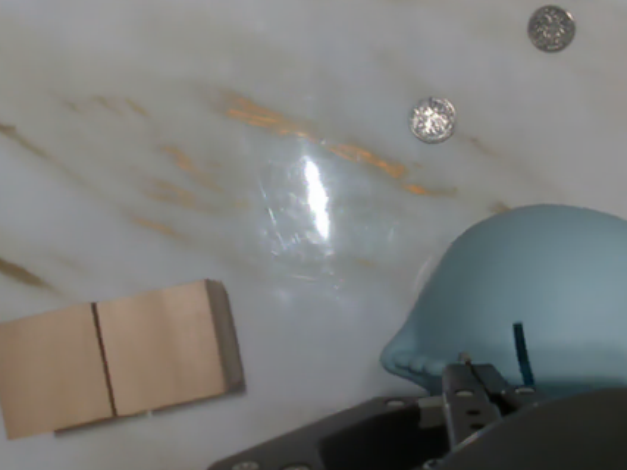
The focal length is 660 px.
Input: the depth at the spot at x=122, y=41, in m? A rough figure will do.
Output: Its depth is about 0.35m.
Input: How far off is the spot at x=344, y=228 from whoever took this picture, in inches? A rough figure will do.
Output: 13in or so.
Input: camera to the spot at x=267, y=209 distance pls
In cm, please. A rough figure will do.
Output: I'd say 34cm.
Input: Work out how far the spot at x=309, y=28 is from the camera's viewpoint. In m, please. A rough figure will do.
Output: Close to 0.35m.
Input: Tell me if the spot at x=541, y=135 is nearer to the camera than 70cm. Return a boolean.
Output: True
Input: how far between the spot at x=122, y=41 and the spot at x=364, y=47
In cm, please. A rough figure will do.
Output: approx 13cm
